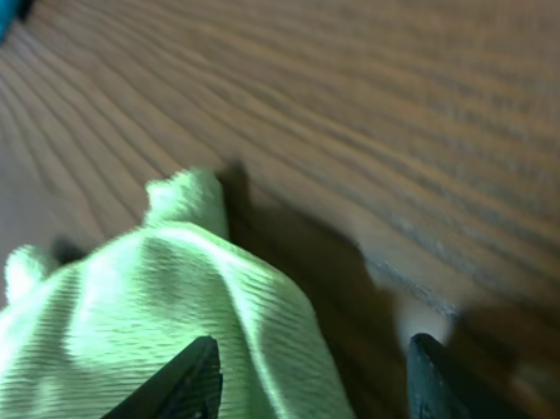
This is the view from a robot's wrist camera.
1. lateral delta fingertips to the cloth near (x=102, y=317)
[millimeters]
Left by 65 millimeters.
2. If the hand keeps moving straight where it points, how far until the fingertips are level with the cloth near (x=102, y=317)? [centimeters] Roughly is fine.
Approximately 3 centimeters.
